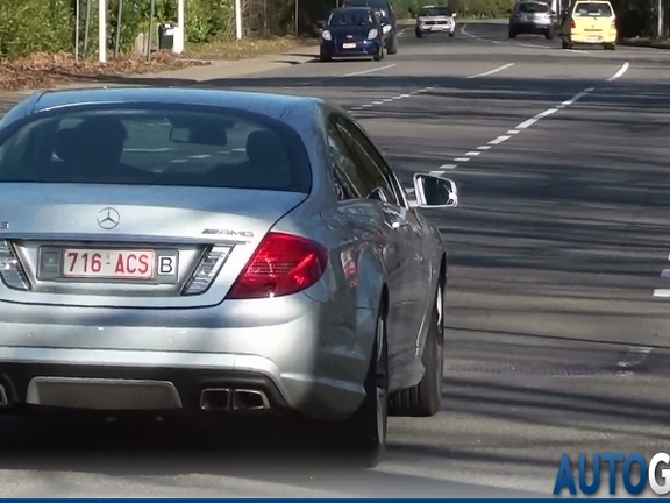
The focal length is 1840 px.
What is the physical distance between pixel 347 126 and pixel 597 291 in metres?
4.73

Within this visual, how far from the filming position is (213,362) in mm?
6447

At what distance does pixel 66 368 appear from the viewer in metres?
6.46

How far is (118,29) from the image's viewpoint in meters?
48.7

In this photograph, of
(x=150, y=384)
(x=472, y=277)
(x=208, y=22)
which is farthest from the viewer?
(x=208, y=22)

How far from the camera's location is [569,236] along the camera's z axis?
15094 millimetres

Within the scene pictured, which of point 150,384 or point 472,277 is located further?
point 472,277

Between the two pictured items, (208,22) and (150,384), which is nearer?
(150,384)

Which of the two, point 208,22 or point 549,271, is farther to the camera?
point 208,22

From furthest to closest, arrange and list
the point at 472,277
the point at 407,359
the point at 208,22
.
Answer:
the point at 208,22 → the point at 472,277 → the point at 407,359

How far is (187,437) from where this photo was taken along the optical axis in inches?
306

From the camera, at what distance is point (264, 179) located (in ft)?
23.0

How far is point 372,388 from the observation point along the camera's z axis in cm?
702

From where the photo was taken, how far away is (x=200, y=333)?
254 inches

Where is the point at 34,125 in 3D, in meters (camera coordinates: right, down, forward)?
(-1.21, -0.51, 7.43)

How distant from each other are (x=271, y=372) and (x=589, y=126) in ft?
68.4

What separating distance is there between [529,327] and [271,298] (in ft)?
15.4

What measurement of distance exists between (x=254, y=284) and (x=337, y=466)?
3.36 ft

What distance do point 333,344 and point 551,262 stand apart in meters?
7.28

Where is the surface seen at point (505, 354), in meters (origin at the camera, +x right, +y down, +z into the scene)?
(0.93, 0.56, 10.05)

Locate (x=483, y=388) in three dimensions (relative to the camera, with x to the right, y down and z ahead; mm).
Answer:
(732, 674, 9099)

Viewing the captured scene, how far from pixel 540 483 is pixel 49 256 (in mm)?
2045

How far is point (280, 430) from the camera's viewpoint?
7880 millimetres
